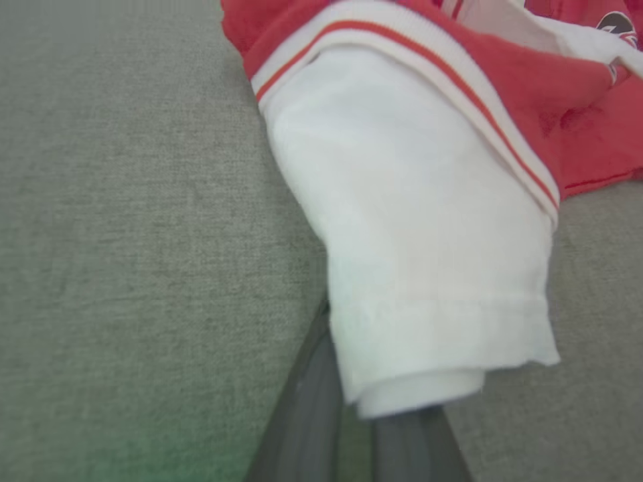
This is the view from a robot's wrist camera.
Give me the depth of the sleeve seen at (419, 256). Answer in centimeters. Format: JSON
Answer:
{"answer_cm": 7.0}
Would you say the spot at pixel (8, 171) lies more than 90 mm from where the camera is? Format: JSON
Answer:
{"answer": true}
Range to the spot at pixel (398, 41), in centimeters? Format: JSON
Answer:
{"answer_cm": 8.5}
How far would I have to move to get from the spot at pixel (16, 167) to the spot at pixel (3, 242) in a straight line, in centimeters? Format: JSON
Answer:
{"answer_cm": 3.1}
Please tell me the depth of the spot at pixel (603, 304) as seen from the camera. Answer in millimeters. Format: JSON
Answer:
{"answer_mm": 107}
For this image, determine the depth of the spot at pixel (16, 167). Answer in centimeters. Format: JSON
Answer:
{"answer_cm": 11.3}
